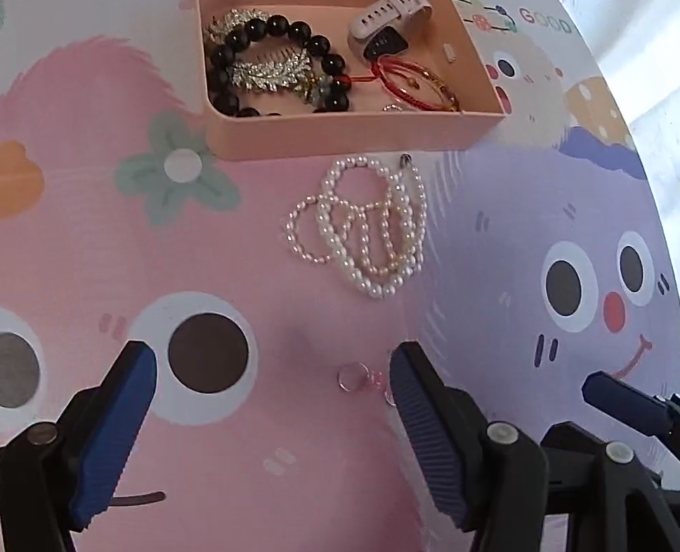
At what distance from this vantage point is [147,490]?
0.190m

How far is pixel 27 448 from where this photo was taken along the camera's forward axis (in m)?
0.062

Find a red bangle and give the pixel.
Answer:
(409, 86)

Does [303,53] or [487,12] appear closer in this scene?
[303,53]

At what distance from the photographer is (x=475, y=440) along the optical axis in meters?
0.081

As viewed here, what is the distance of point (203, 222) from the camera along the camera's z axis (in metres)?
0.225

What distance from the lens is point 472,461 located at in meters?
0.076

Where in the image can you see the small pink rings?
[360, 378]

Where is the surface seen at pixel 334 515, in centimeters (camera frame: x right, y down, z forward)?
(0.1, 13.5, 21.7)

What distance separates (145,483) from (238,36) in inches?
10.15

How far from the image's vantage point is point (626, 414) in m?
0.192

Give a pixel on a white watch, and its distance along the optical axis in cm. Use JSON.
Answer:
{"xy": [388, 20], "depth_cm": 22.9}

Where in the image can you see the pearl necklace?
(367, 227)

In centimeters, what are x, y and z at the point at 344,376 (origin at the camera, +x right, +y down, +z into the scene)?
(0.3, 5.5, 23.3)

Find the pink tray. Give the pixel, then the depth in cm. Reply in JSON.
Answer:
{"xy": [343, 128], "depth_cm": 22.3}

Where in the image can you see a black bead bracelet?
(299, 33)

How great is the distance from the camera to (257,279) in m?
0.228

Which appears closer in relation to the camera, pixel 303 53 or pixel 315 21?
pixel 303 53

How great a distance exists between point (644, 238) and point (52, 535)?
454 mm

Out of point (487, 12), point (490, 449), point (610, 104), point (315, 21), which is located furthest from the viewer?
point (610, 104)

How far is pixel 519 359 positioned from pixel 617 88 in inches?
13.05

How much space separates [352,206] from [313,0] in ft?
0.533

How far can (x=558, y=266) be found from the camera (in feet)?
0.967
